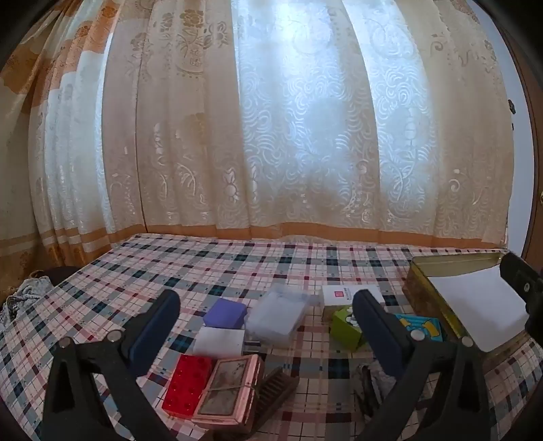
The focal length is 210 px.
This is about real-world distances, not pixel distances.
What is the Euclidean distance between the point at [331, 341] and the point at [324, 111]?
38.8 centimetres
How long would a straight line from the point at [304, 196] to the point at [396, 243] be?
23.6 centimetres
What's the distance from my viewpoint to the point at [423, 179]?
32.4 centimetres
